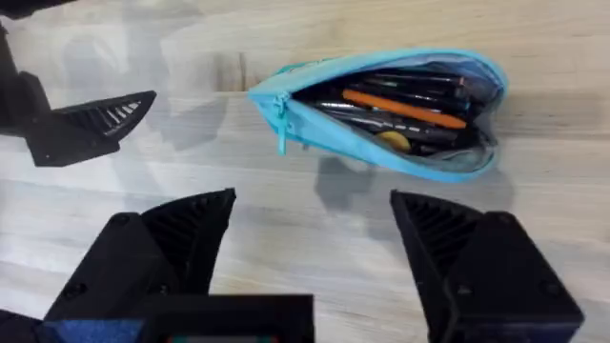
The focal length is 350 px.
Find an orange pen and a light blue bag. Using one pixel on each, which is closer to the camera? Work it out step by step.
Orange pen: pixel (396, 108), depth ≈ 32.0 cm
Light blue bag: pixel (462, 166), depth ≈ 27.5 cm
Compare the depths: 27.5 < 32.0
Answer: light blue bag
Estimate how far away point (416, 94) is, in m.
0.318
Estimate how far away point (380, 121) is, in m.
0.328
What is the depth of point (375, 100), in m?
0.326
